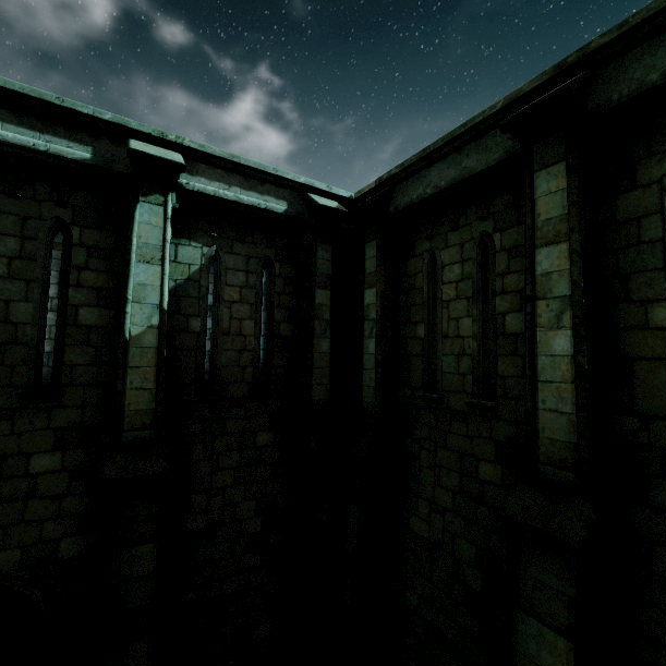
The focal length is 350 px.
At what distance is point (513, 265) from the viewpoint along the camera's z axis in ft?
15.8

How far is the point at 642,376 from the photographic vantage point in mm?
3609

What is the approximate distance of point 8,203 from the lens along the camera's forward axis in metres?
4.76

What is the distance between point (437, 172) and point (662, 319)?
12.3 feet

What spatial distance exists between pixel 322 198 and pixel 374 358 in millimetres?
3351

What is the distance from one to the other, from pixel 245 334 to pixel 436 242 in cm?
378

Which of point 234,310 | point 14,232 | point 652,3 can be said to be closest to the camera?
point 652,3

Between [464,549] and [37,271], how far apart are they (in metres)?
7.28

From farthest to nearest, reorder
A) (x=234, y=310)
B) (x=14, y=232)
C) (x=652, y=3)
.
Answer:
(x=234, y=310) → (x=14, y=232) → (x=652, y=3)

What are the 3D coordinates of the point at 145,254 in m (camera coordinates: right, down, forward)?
(-2.82, -1.18, 5.23)

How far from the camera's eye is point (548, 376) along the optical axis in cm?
393

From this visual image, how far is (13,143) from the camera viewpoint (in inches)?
182

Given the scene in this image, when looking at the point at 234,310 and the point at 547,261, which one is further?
the point at 234,310

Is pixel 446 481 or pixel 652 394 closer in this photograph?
pixel 652 394

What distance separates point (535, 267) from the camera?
4115mm

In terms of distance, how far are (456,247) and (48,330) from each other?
8.23 m

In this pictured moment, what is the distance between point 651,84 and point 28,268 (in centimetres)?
771

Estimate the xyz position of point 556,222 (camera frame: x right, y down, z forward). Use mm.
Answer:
(2531, -1243, 3948)

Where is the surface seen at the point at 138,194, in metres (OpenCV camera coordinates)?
(-2.90, -2.07, 5.20)

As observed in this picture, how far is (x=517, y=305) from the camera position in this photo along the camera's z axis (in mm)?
4751

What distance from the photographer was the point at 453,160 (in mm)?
5507

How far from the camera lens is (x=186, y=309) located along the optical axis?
5951mm
